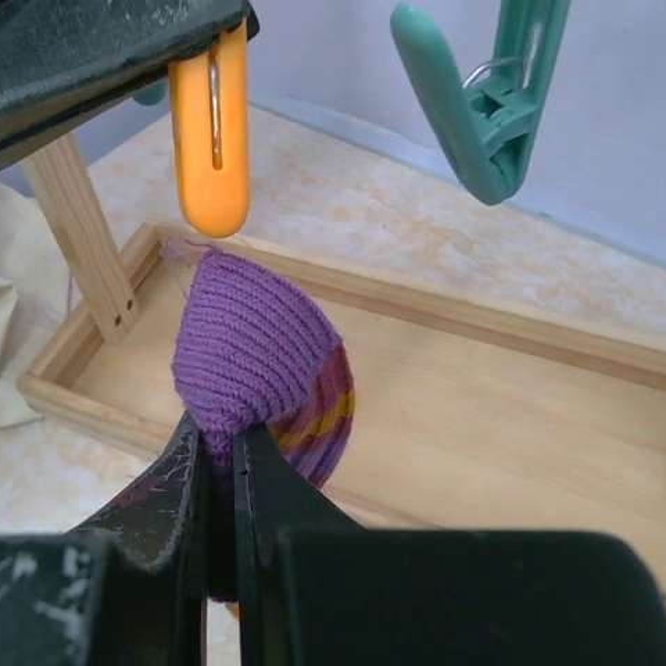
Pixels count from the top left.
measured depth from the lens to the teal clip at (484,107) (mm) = 123
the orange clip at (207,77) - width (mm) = 16
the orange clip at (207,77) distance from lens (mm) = 125
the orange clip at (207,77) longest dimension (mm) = 38
